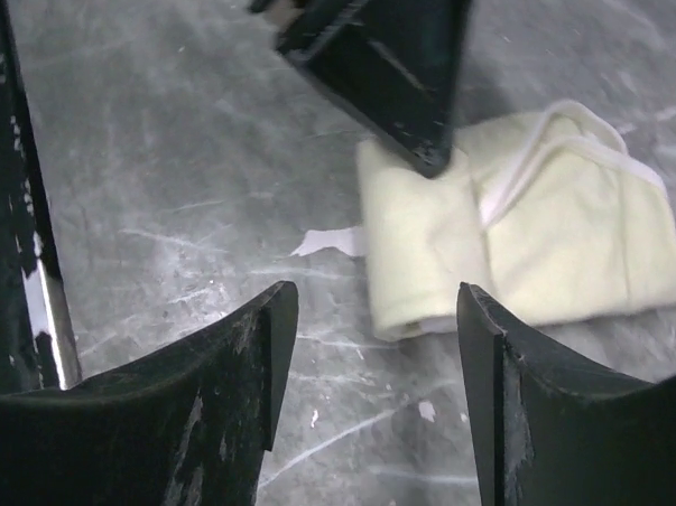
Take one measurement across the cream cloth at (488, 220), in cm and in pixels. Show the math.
Real size ~ 12.5 cm
Endpoints: (366, 236), (667, 198)
Apparent size = sqrt((667 - 366)**2 + (236 - 198)**2) = 303 px
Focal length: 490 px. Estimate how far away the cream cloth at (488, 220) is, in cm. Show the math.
Distance = focal length * real size / apparent size = 490 * 12.5 / 303 = 20.2 cm
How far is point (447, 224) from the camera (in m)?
0.194
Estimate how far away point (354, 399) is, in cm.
20.3
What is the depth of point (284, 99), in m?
0.241
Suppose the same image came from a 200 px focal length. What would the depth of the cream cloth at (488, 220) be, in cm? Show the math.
Distance = focal length * real size / apparent size = 200 * 12.5 / 303 = 8.3 cm
